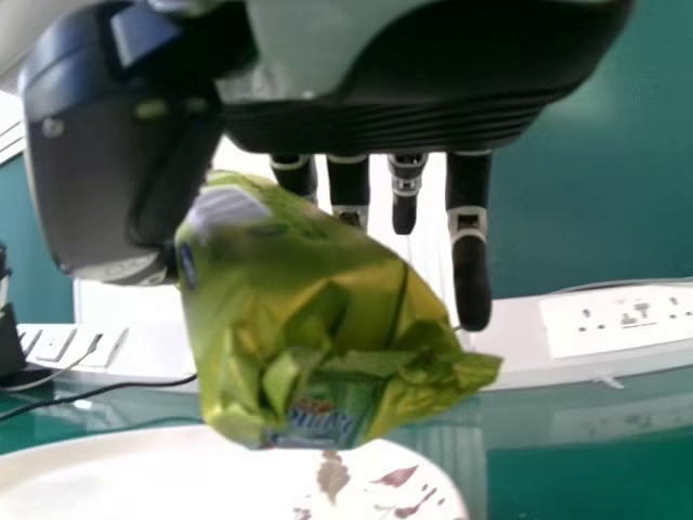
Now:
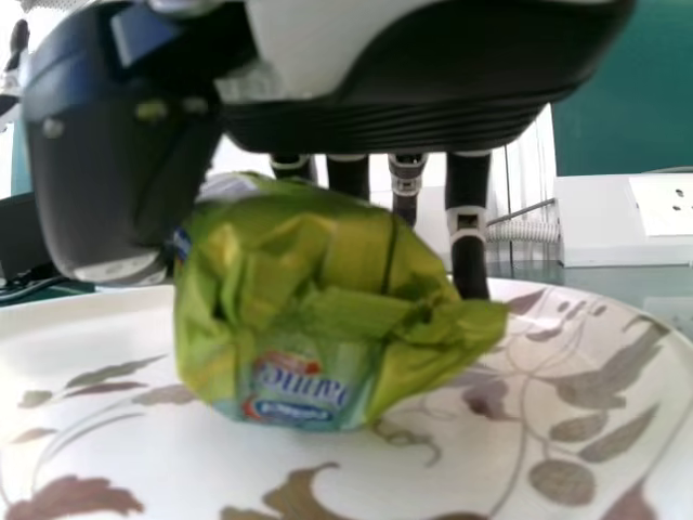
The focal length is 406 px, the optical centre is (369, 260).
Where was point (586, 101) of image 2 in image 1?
[503, 242]
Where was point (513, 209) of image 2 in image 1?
hidden
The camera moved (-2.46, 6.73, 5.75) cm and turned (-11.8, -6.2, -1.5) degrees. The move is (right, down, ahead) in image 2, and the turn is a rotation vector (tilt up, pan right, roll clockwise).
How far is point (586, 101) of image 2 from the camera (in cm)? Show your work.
Match in image 1: (503, 242)
Lens distortion: too large to triangulate
Estimated depth ≈ 43.0 cm
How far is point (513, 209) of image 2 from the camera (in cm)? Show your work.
Match in image 1: hidden, so can't triangulate
Estimated depth ≈ 48.2 cm
